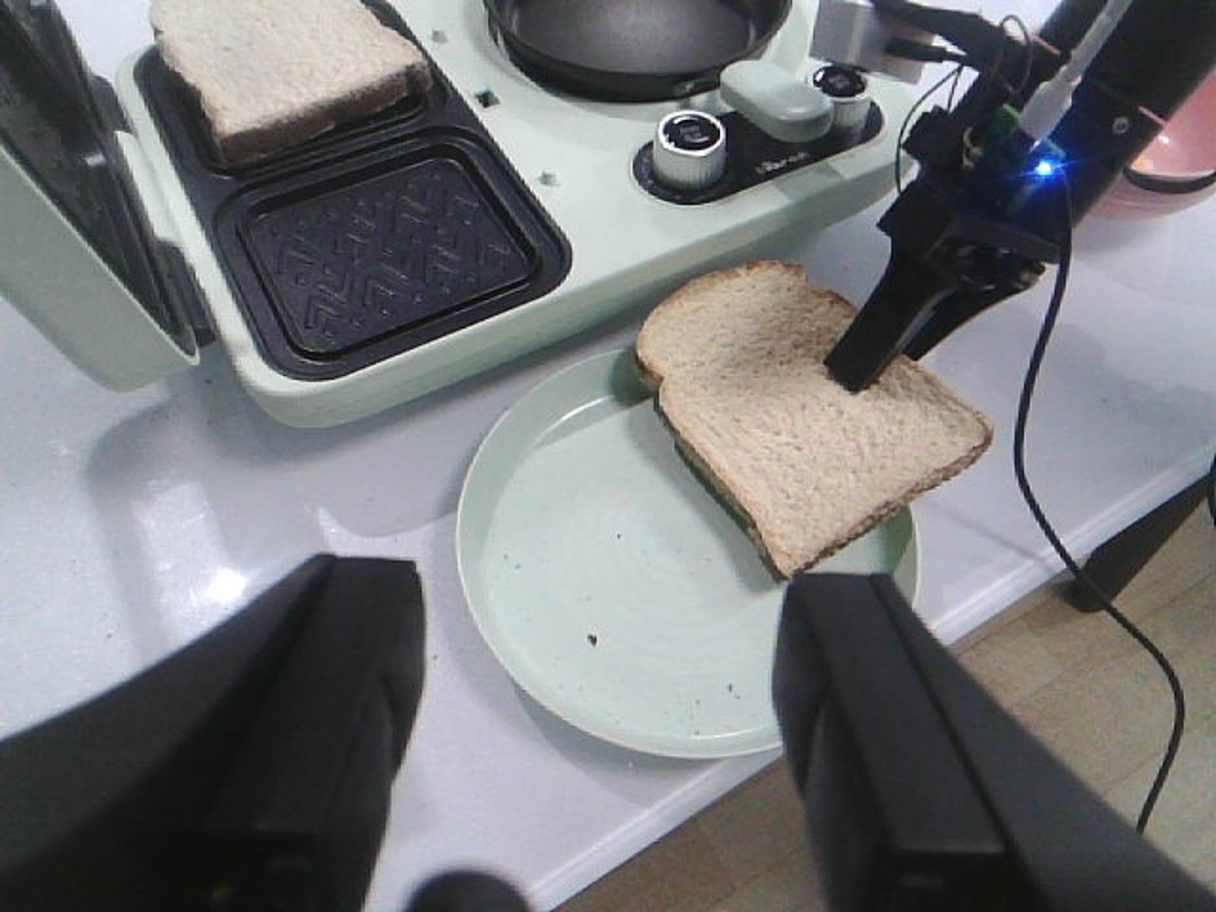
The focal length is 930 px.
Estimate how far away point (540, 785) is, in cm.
33.6
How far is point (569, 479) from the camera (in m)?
0.404
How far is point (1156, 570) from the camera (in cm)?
126.8
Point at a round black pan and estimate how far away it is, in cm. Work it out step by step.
Location: (593, 48)
Edge pixels: (508, 50), (760, 50)
Size in pixels = 760 - 508 = 252 px
Real size ≈ 12.8 cm
Distance = focal length × real size / size in pixels = 930 × 12.8 / 252 = 47.2 cm
